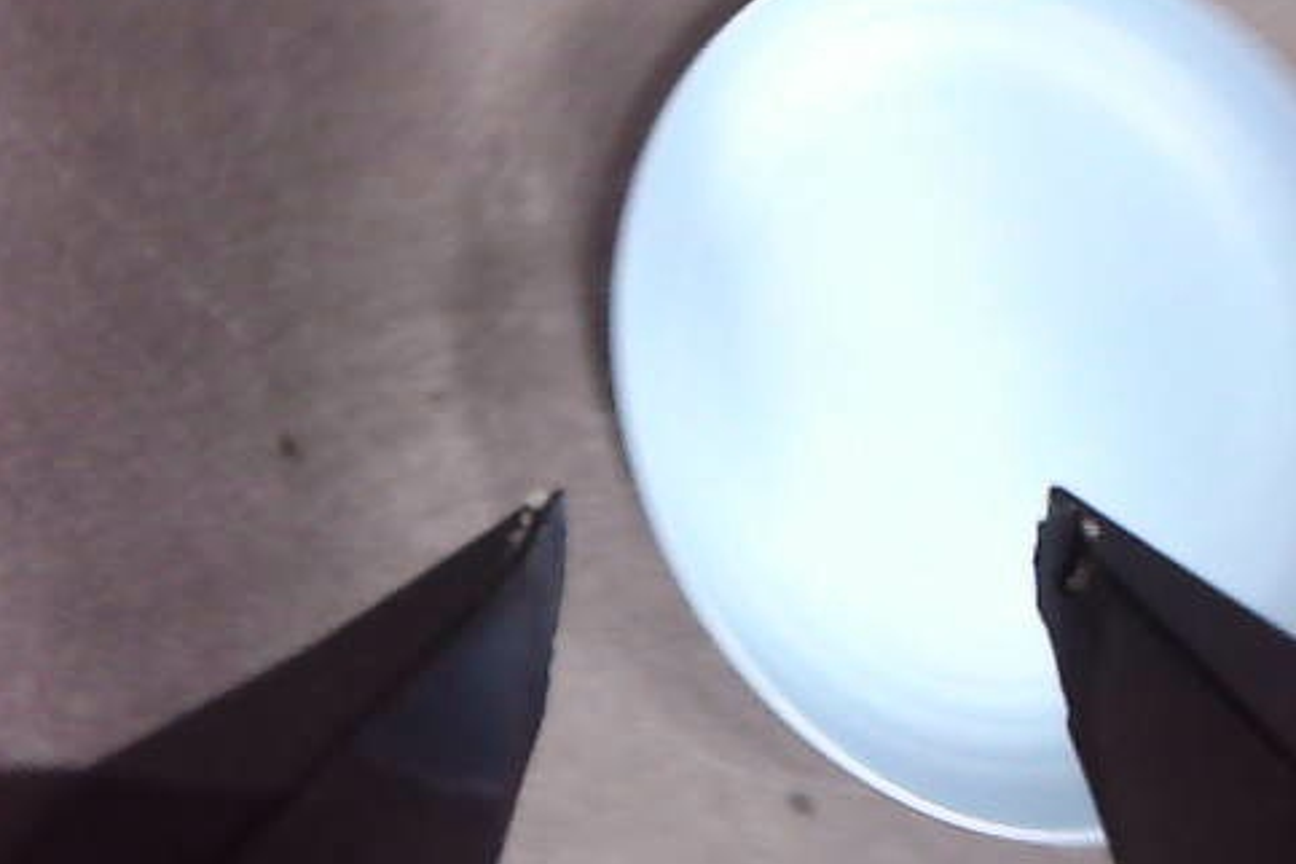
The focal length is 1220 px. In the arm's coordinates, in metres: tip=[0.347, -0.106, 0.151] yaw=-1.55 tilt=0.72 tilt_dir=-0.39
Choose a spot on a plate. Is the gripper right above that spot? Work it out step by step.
Plate: at (988, 224)
Spot straight below the gripper: (586, 617)
Gap right in the picture ≈ 0.092 m
Gap up in the picture ≈ 0.092 m
Picture right, in the arm's axes = (cos(yaw), sin(yaw)) = (cos(-1.55), sin(-1.55)) = (0.021, -1.000)
Picture up, in the arm's axes = (-sin(yaw), cos(yaw)) = (1.000, 0.021)
Move = gap right · picture right + gap up · picture up = 0.092 · (0.021, -1.000) + 0.092 · (1.000, 0.021) = (0.094, -0.090) m
Goal = tip + move = (0.347, -0.106) + (0.094, -0.090) = (0.441, -0.196) m
Distance to move = √(0.094² + (-0.090)²) = 0.130 m
Lined up (within 0.02 m)? 0.130 ≥ 0.02, so no
